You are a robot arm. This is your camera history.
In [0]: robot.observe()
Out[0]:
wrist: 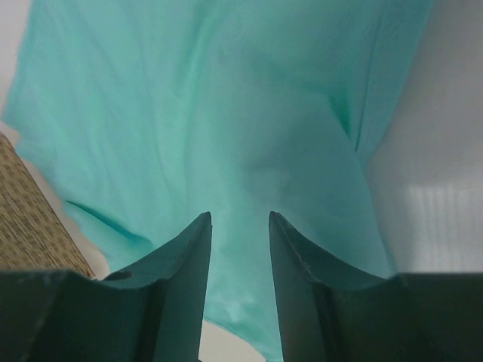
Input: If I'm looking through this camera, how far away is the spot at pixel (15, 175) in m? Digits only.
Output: 0.562
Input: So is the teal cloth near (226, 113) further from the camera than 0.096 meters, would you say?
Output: yes
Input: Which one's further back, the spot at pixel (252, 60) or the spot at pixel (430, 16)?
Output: spot at pixel (252, 60)
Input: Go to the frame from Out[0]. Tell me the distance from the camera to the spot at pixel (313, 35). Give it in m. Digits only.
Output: 0.125
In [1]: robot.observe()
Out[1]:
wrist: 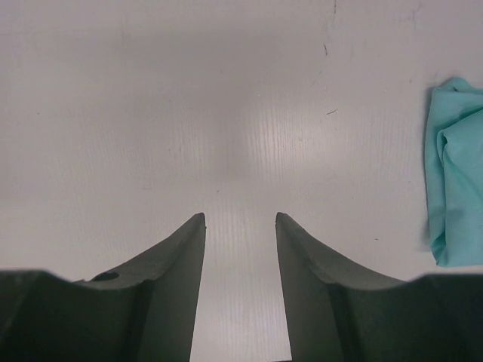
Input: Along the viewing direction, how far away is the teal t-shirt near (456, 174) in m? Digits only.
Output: 0.324
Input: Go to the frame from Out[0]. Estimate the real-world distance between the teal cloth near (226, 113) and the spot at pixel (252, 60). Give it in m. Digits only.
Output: 0.036
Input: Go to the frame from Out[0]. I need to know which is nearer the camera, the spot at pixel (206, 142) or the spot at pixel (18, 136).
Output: spot at pixel (206, 142)
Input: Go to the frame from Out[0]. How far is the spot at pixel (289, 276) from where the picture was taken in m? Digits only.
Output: 0.093
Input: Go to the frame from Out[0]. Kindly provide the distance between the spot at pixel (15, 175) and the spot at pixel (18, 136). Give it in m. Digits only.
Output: 0.113
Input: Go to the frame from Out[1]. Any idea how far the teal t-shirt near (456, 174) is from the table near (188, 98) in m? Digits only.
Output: 0.314
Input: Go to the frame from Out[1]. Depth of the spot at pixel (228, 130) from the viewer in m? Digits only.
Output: 0.342
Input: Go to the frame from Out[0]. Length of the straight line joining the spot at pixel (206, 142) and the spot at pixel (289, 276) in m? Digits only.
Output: 0.122
